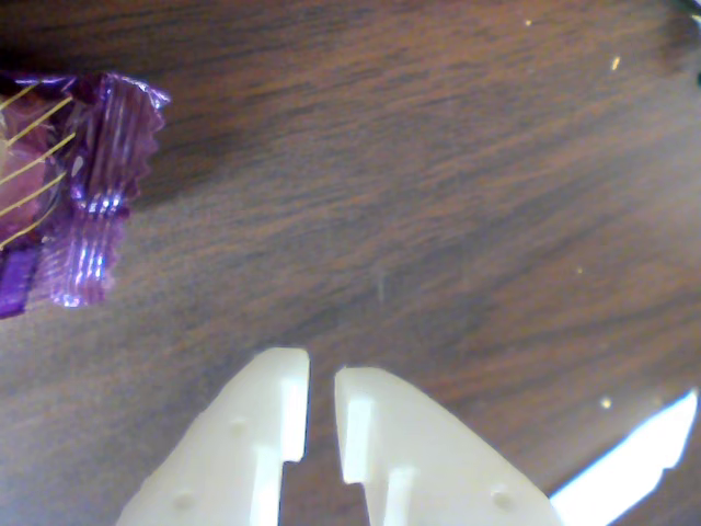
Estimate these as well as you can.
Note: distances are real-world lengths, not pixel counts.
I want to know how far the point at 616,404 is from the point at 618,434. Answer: About 30 mm.
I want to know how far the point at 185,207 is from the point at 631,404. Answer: About 346 mm.
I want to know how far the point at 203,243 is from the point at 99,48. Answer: About 78 mm.
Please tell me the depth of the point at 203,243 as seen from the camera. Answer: About 163 mm.
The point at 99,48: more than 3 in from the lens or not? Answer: Yes.
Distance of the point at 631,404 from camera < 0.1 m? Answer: No.
